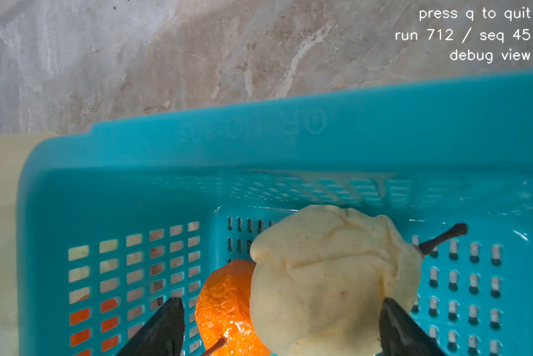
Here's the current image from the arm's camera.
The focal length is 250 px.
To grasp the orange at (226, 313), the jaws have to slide left.
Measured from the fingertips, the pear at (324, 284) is 1.9 cm away.
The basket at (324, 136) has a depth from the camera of 5.9 cm.
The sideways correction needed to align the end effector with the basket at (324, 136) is 1.0 cm right.
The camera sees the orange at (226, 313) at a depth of 14.4 cm.
